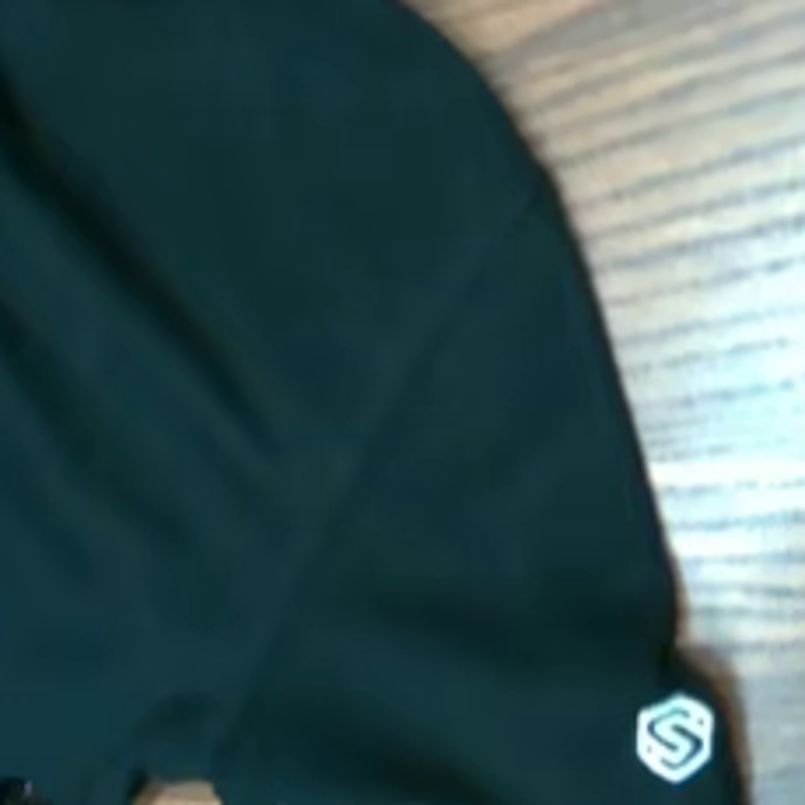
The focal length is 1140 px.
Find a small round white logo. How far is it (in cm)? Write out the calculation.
Location: (673, 740)
Endpoints: (675, 694), (675, 782)
Span in the image = 782 − 694 = 88 px
True span ≈ 2.2 cm
Depth = focal length × true span ÷ span in the image = 1140 × 2.2 ÷ 88 = 28.5 cm
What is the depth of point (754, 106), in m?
0.273
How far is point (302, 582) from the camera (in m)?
0.319
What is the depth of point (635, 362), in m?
0.285
